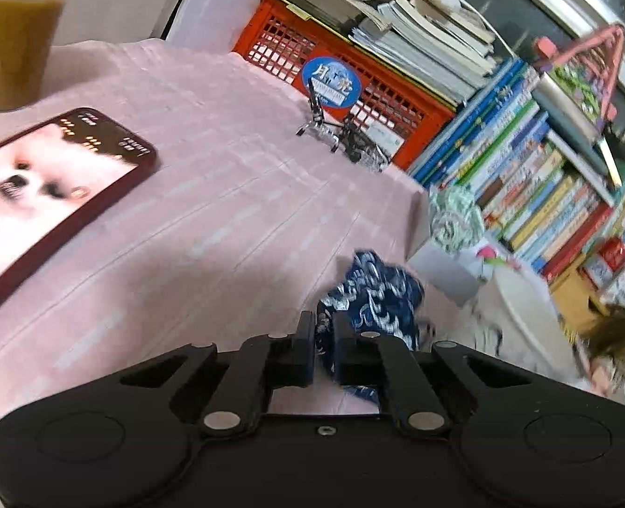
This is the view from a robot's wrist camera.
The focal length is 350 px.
Q1. Could you tell me how far apart point (525, 49) and point (81, 266) really are, in mm? Leave out the unit.
A1. 919

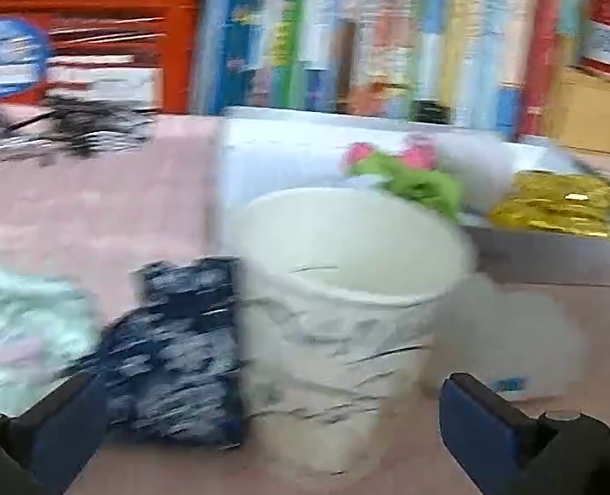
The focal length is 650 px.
Q2. Could you tell me how far apart point (351, 399) and point (259, 8) really are, in mm? Leave out the unit.
A2. 468

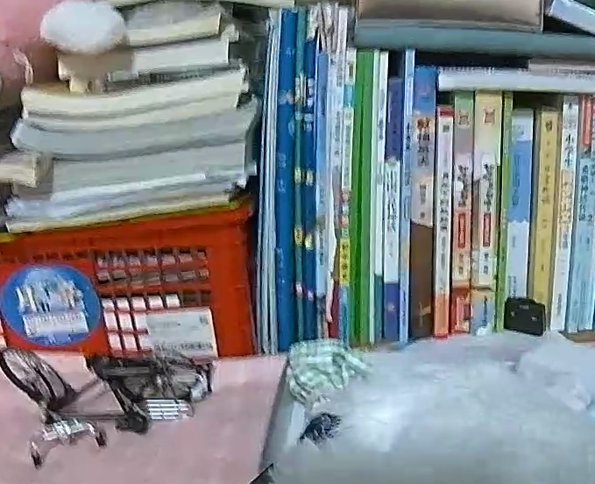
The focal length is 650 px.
Q3. Could you tell me how far apart point (165, 171) and point (177, 5) really are, in mm? Leave out the unit.
A3. 139

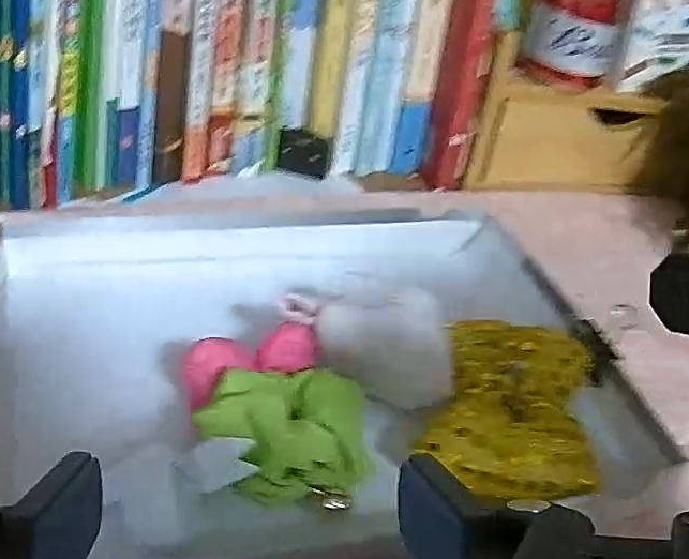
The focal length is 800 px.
Q4. Could you tell me how far apart point (140, 116) and point (517, 299) really are, in mm? Leave out the unit.
A4. 264

